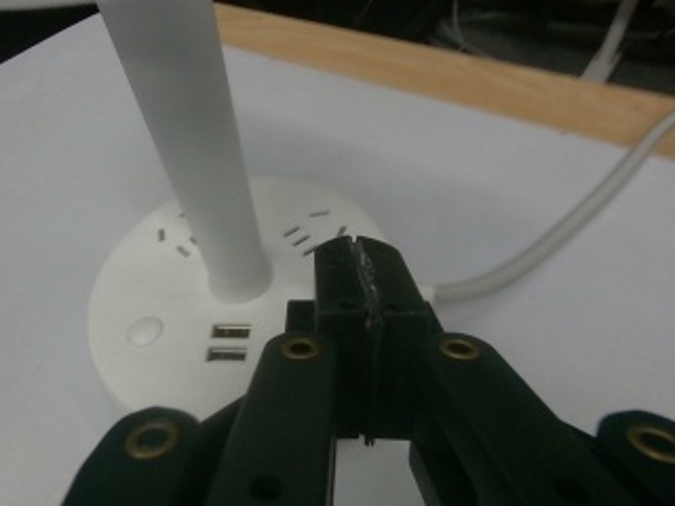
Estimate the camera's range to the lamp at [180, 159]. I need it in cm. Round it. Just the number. 11
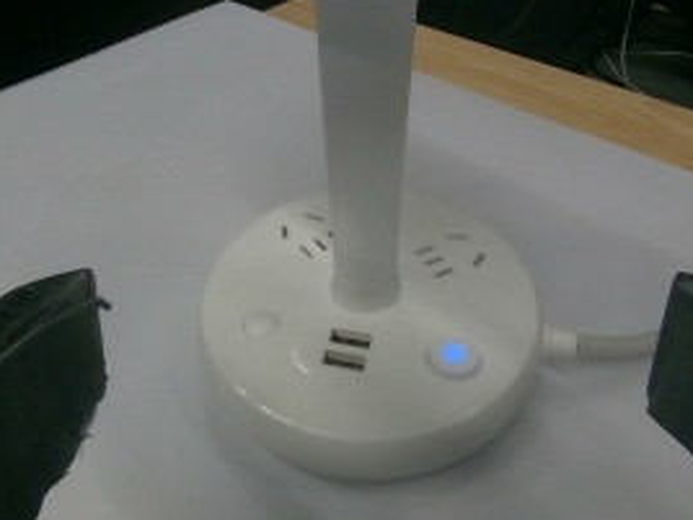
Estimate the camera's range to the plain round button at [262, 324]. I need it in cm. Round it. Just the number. 18
